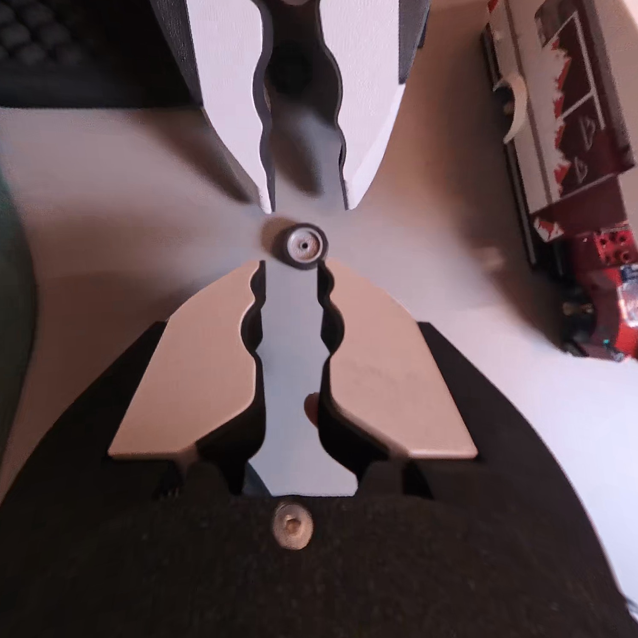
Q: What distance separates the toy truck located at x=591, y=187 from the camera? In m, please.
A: 0.136 m
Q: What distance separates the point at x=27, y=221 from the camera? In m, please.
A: 0.176 m
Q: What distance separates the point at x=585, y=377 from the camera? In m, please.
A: 0.185 m
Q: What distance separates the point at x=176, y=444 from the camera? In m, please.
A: 0.065 m
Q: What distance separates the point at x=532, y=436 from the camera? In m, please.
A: 0.072 m
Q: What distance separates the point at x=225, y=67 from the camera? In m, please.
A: 0.118 m
